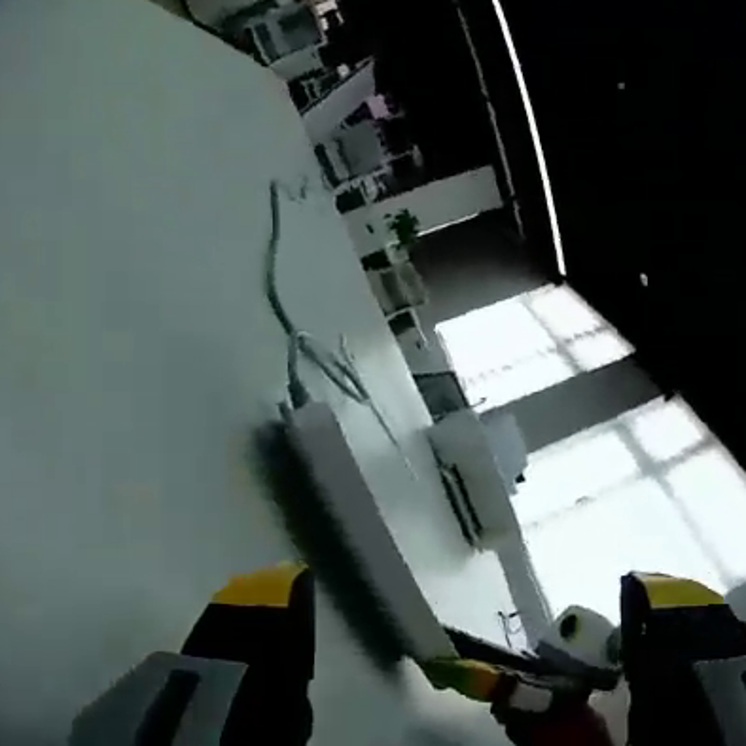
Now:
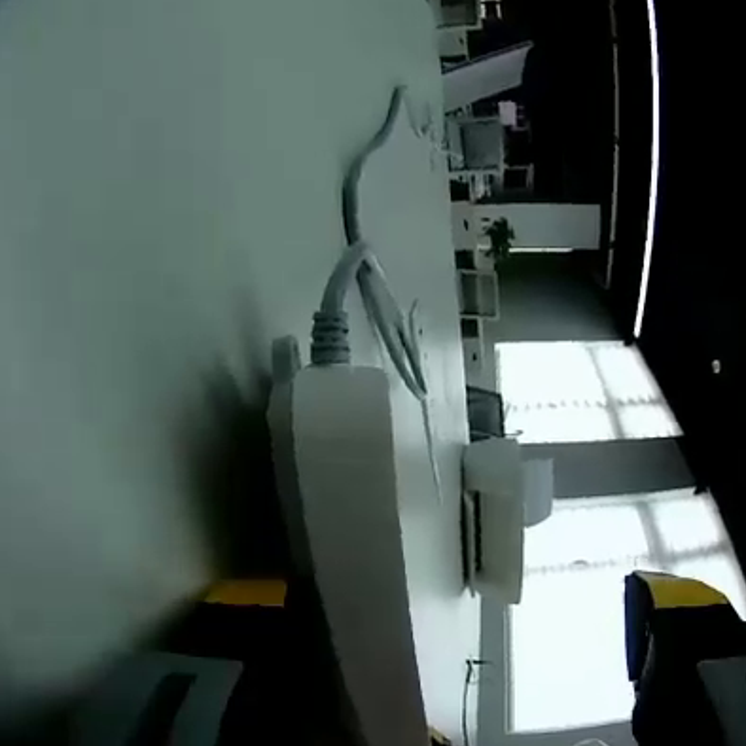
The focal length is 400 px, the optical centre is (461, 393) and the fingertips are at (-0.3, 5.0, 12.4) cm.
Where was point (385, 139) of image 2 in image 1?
[281, 238]
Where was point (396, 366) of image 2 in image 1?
[341, 389]
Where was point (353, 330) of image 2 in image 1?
[307, 381]
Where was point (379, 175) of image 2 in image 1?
[287, 263]
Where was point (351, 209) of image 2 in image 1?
[278, 306]
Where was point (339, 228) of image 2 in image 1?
[277, 321]
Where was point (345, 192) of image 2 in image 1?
[270, 296]
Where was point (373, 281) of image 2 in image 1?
[307, 341]
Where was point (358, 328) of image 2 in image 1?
[310, 376]
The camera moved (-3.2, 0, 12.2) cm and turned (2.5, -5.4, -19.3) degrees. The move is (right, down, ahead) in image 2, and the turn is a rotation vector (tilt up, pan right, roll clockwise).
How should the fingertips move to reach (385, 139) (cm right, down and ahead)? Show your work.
In image 1: (281, 238)
Lens distortion: too large to triangulate
Estimated depth ~ 24.1 cm
Right of the camera ~ -5.5 cm
Down from the camera ~ -18.3 cm
Offset = (right, down, depth) - fingertips = (-5.5, -18.3, 24.1) - (-0.3, 5.0, 12.4) = (-5.2, -23.3, 11.7) cm
Between the fingers? no
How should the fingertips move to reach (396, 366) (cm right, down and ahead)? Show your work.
In image 1: (341, 389)
Lens distortion: too large to triangulate
Estimated depth ~ 28.2 cm
Right of the camera = (x - centre x) * depth / focal length = (396 - 461) * 28.2 / 400 = -4.6 cm
Down from the camera = (y - centre y) * depth / focal length = (366 - 393) * 28.2 / 400 = -1.9 cm
Offset = (right, down, depth) - fingertips = (-4.6, -1.9, 28.2) - (-0.3, 5.0, 12.4) = (-4.3, -6.9, 15.8) cm
Between the fingers? no
